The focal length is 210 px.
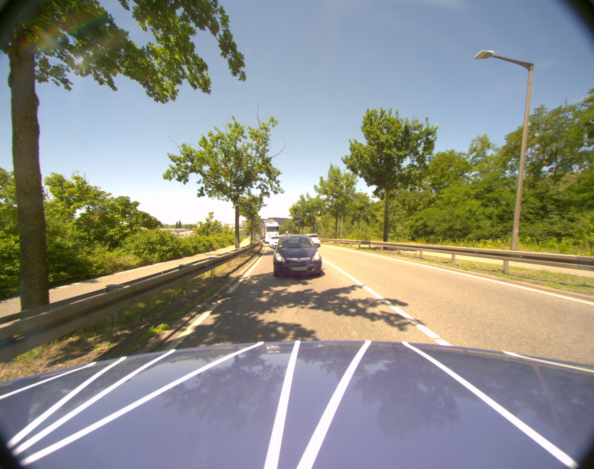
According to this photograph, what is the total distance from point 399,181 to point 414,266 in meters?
7.28

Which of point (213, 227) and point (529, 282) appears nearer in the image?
point (529, 282)

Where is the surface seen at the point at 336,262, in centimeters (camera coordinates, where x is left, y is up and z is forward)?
(-208, -138, 1120)

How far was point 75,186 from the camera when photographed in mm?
8581

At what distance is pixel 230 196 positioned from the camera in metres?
13.9

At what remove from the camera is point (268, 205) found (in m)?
38.8

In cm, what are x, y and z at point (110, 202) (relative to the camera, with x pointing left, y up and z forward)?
(888, 163, 987)

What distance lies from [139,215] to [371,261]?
18072 mm

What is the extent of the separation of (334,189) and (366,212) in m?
28.6

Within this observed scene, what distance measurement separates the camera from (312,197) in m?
38.2

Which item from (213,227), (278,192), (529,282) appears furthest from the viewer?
(213,227)

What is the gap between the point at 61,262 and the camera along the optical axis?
5.86 m

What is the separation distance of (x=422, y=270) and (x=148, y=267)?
38.1ft

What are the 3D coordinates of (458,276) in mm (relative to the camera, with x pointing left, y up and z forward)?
(-5476, -1351, 7136)

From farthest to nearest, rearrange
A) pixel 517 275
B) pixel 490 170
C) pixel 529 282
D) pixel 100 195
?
pixel 490 170
pixel 100 195
pixel 517 275
pixel 529 282

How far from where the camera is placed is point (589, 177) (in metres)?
12.6

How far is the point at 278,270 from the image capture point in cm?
669

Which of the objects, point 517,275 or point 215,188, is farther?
point 215,188

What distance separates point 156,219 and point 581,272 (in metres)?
24.4

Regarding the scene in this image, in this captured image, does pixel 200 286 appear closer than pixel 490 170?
Yes

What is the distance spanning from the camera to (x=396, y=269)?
8.77 m

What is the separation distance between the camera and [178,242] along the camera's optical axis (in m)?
12.5

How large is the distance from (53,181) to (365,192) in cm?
5610
